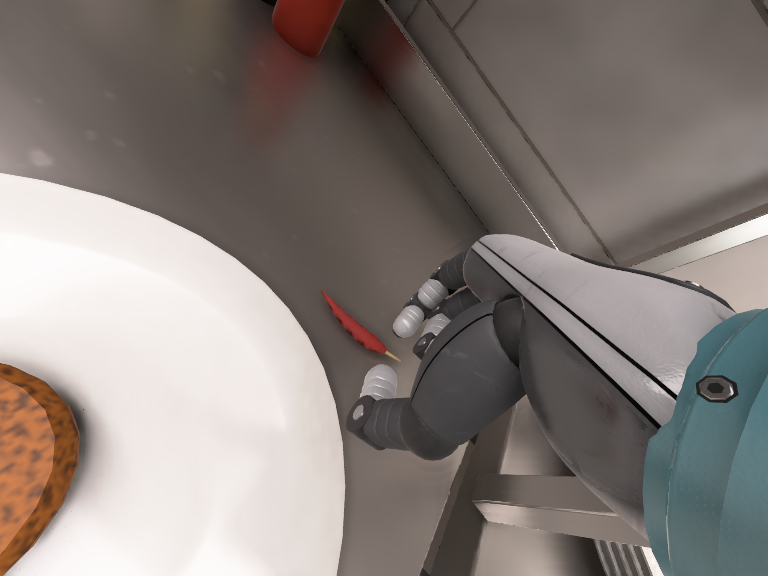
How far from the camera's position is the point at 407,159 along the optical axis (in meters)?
0.408

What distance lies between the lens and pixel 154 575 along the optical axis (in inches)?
4.49

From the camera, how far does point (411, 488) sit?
20.5 cm

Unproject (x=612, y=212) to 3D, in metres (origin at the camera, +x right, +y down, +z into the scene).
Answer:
(0.309, -0.102, 0.395)

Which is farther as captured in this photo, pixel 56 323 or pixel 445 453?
pixel 56 323

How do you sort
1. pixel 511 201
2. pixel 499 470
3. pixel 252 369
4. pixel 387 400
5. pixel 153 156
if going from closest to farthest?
pixel 387 400 → pixel 252 369 → pixel 153 156 → pixel 499 470 → pixel 511 201

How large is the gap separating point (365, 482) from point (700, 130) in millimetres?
486

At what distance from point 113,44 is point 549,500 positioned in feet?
1.423

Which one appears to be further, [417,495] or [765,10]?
[765,10]

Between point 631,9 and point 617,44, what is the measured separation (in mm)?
29

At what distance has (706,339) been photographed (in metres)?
0.047

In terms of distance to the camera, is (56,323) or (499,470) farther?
(499,470)

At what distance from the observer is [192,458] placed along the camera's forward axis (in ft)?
0.443

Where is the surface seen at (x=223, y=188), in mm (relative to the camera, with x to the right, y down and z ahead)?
(-117, -73, 213)

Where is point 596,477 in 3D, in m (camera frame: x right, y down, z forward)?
(0.039, 0.035, 0.054)

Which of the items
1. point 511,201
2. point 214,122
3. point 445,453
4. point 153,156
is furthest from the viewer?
point 511,201

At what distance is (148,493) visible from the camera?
0.122m

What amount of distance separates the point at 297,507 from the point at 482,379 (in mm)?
127

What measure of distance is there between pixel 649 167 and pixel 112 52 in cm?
53.6

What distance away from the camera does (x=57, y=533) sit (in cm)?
10.5

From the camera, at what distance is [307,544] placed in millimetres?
139

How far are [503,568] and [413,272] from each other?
254 millimetres

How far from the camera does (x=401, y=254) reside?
1.015 feet
